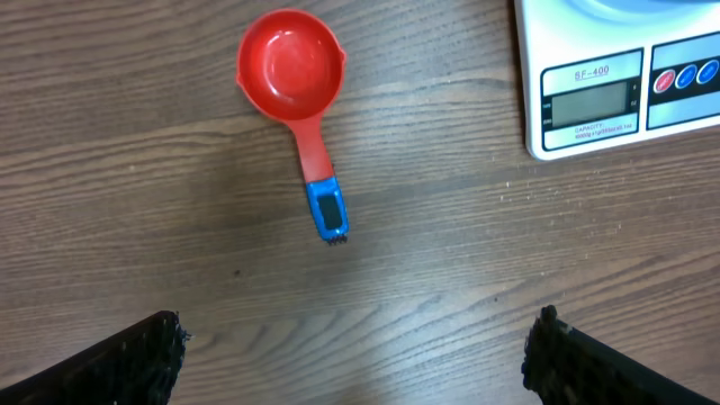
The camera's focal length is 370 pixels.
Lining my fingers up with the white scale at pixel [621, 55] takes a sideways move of 0.167 meters right.
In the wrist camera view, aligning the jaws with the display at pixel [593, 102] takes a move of 0.155 meters right and 0.026 meters up.
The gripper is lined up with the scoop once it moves 0.046 meters left and 0.055 meters up.
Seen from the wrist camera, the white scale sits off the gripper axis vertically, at 0.055 meters up.
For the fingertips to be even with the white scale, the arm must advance 0.179 meters.
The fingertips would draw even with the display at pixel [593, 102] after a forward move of 0.176 meters.
